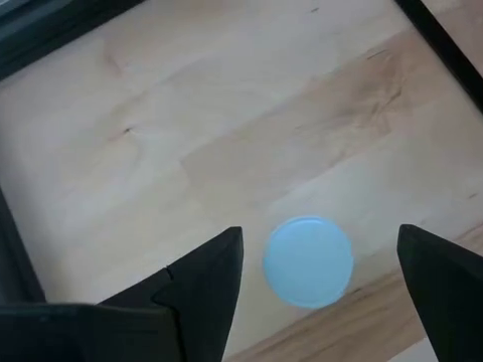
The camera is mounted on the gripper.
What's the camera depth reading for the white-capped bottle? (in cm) 9 centimeters
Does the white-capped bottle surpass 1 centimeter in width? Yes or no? yes
